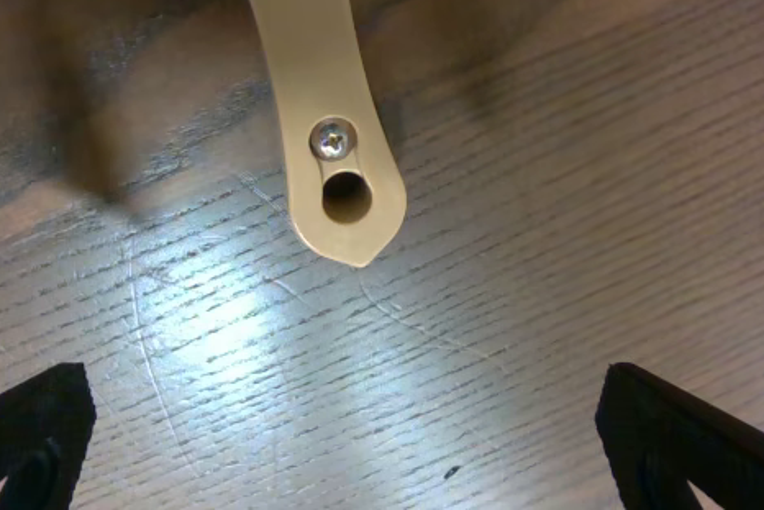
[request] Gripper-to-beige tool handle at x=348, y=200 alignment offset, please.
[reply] To point right at the beige tool handle at x=348, y=200, I need to shift 1 mm to the right and 26 mm up.
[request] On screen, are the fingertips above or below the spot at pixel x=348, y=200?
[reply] In the camera image, the fingertips are below the spot at pixel x=348, y=200.
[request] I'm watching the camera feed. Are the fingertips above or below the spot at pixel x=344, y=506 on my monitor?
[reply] In the frame, the fingertips are above the spot at pixel x=344, y=506.
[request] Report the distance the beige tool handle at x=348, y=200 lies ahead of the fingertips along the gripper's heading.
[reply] The approach-axis offset between the TCP and the beige tool handle at x=348, y=200 is 33 mm.
